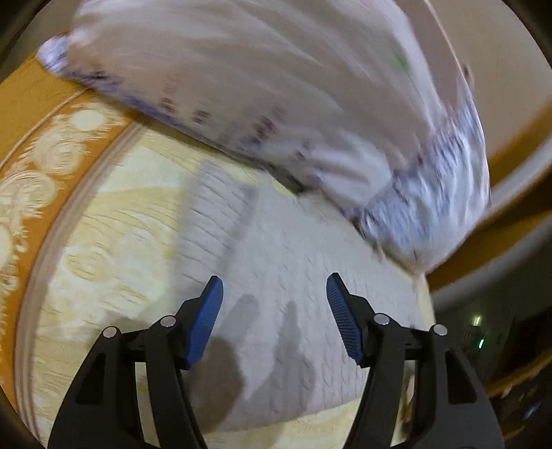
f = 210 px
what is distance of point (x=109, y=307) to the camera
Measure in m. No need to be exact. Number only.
0.09
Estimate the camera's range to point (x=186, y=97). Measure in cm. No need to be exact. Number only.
16
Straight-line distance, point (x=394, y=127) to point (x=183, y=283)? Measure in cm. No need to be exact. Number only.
28
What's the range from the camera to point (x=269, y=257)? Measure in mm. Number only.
186
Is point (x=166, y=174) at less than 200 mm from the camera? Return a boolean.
true
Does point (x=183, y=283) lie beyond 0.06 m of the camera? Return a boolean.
true
